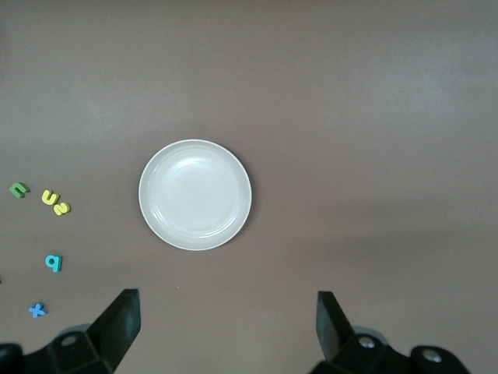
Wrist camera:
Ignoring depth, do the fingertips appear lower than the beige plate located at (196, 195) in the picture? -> yes
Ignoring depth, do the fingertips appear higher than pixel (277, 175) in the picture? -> no
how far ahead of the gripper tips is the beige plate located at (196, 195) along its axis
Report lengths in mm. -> 390
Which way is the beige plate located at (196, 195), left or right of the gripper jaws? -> left
